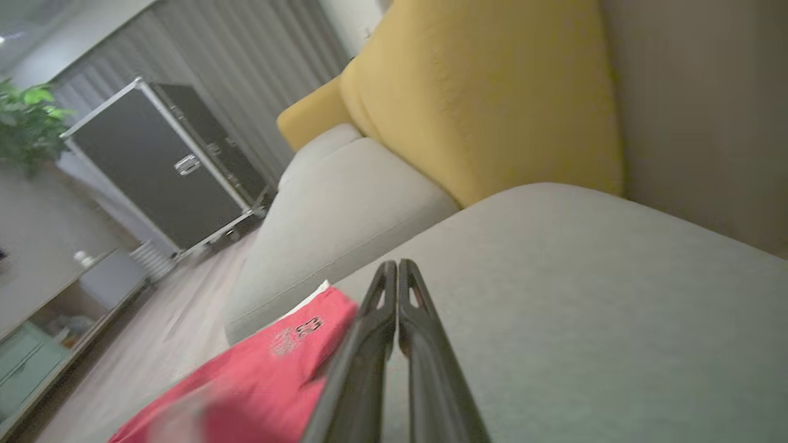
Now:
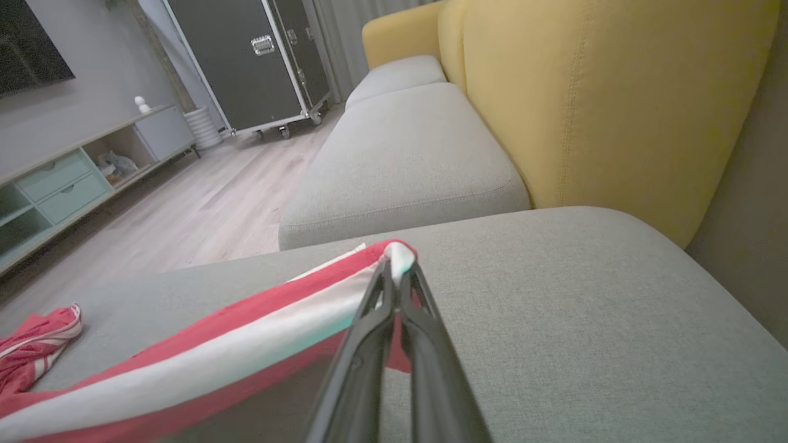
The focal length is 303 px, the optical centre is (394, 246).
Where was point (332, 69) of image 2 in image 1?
[263, 165]
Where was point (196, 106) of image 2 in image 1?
[140, 242]
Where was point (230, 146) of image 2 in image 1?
[185, 268]
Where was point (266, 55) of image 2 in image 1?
[193, 172]
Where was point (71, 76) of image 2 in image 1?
[3, 255]
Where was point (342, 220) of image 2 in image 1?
[283, 295]
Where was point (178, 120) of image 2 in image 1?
[124, 261]
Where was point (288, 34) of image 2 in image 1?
[210, 148]
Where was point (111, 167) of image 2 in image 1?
[64, 331]
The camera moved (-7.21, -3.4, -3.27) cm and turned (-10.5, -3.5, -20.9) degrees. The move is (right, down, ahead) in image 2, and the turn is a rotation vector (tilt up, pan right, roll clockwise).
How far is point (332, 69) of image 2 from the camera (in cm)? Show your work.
In image 1: (263, 165)
Lens distortion: small
Without the rotation = (263, 165) rotated by (10.5, 3.5, 20.9) degrees = (324, 63)
Shift in x = 324 - 332 = -8 px, too small to triangulate
Estimated depth ~ 321.8 cm
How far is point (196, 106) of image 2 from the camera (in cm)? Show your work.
In image 1: (140, 242)
Lens distortion: small
Without the rotation = (140, 242) rotated by (10.5, 3.5, 20.9) degrees = (187, 100)
Shift in x = 187 - 196 = -9 px, too small to triangulate
Estimated depth ~ 295.3 cm
